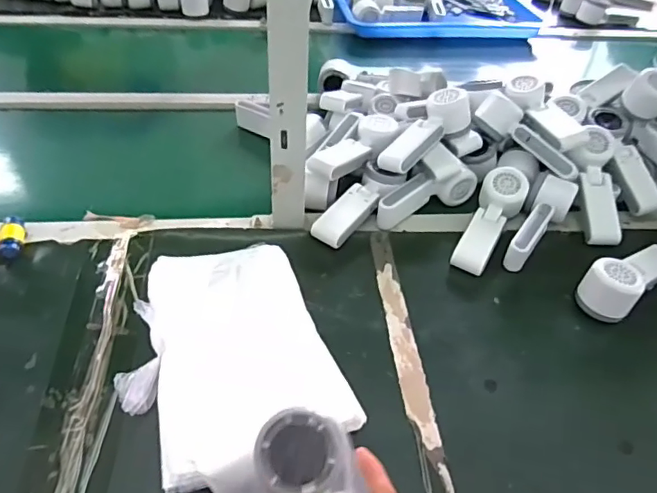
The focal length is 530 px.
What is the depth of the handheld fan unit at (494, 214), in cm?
68.9
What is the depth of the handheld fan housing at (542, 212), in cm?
69.0
